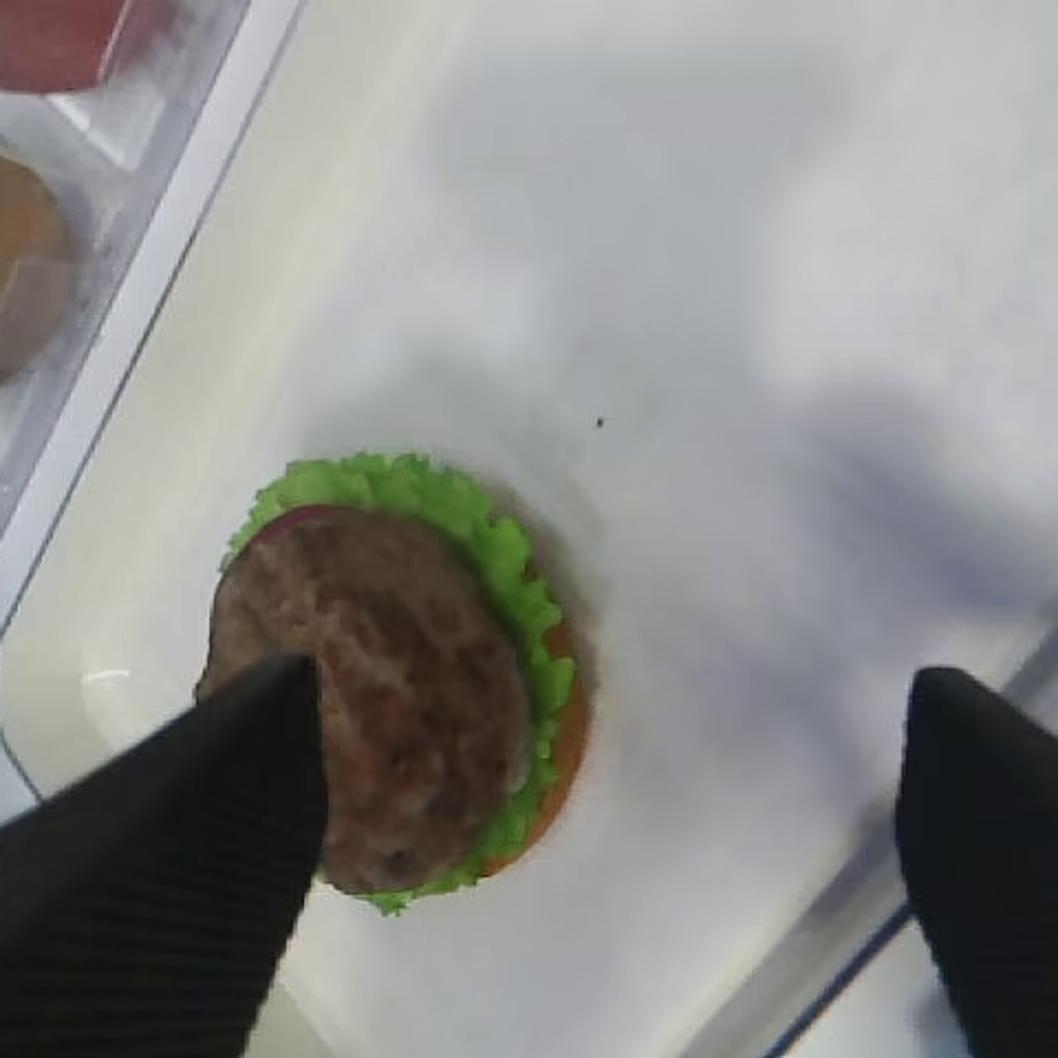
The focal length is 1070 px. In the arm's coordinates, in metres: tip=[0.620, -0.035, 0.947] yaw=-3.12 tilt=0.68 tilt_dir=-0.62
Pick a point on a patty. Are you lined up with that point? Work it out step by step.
Patty: pixel (360, 589)
Going straight down, the gripper lands at: (942, 621)
Offset right in the picture ≈ -0.120 m
Offset up in the picture ≈ 0.004 m
Picture right, in the arm's axes = (cos(yaw), sin(yaw)) = (cos(-3.12), sin(-3.12)) = (-1.000, -0.022)
Picture up, in the arm's axes = (-sin(yaw), cos(yaw)) = (0.022, -1.000)
Move = offset right × picture right + offset up × picture up = -0.120 × (-1.000, -0.022) + 0.004 × (0.022, -1.000) = (0.120, -0.001) m
New position = tip + move = (0.620, -0.035) + (0.120, -0.001) = (0.740, -0.036) m
Length of the move = √(0.120² + (-0.001)²) = 0.120 m
Lined up (within 0.02 m)? 0.120 ≥ 0.02, so no
